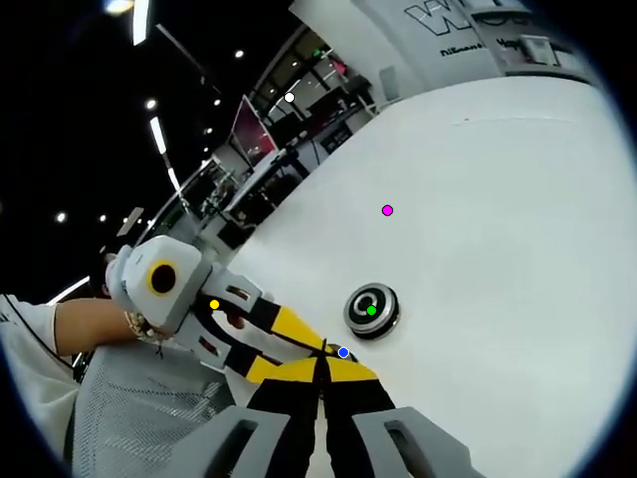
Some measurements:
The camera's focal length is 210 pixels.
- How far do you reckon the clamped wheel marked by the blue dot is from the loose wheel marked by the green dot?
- 0.037 metres.
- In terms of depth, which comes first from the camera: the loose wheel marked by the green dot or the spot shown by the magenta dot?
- The loose wheel marked by the green dot.
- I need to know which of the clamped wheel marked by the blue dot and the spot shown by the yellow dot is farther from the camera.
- The spot shown by the yellow dot.
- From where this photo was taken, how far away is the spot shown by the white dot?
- 3.128 metres.
